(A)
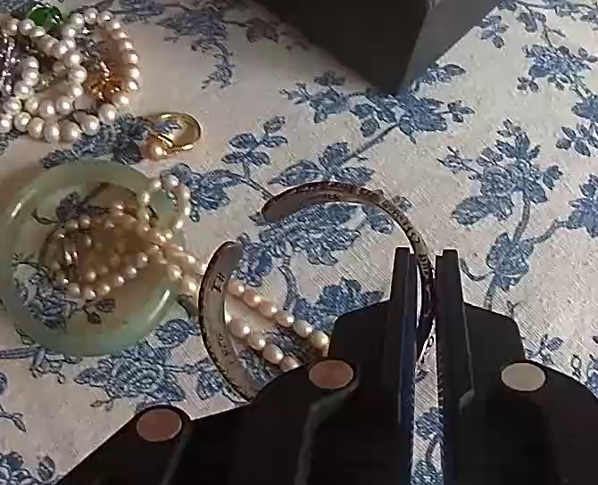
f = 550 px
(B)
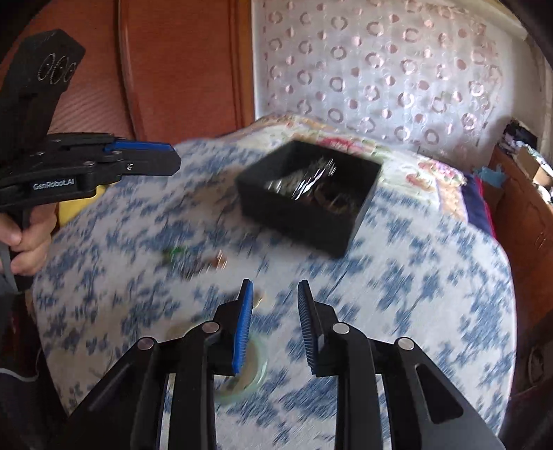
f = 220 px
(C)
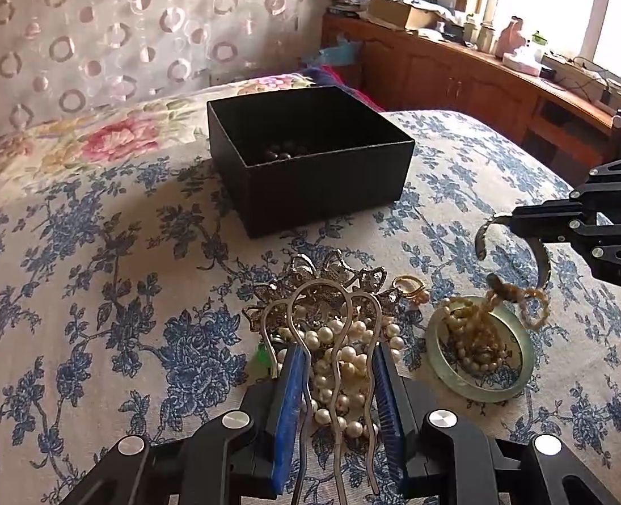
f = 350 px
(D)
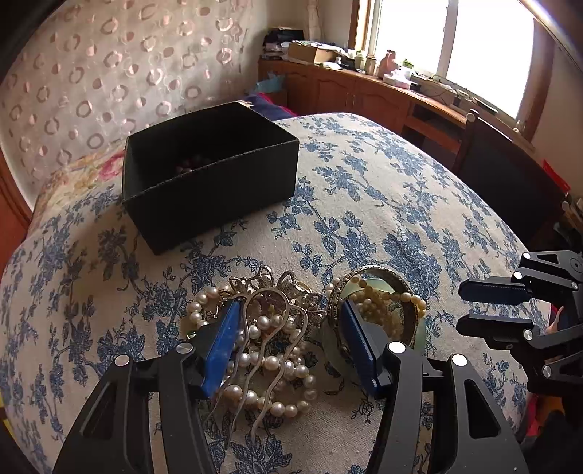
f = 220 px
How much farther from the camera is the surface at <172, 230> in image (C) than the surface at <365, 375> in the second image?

189 mm

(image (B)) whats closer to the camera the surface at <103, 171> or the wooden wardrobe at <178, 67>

The surface at <103, 171>

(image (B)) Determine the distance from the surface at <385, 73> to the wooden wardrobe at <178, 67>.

1610 mm

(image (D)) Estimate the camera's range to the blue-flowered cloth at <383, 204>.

200 mm

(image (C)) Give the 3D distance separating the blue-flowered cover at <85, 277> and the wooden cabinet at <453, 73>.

1592 mm

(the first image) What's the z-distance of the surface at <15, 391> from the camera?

164 mm

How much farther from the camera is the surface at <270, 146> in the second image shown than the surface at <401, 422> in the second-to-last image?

971 mm

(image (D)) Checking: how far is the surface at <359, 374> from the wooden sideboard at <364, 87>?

1474 mm

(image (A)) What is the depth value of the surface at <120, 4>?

240 mm

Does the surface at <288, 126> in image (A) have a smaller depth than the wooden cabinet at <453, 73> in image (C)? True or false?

True

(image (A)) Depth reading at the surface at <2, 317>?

174 mm

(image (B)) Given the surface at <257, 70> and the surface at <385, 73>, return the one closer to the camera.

The surface at <385, 73>

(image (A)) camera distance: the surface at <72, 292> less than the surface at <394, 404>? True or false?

False

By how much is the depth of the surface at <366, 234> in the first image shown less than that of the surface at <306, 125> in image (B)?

1084 mm

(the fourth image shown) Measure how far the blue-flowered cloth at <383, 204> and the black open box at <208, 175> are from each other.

157 mm

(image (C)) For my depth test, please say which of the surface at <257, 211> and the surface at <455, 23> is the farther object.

The surface at <455, 23>

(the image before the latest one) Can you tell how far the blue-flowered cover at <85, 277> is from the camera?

204 mm

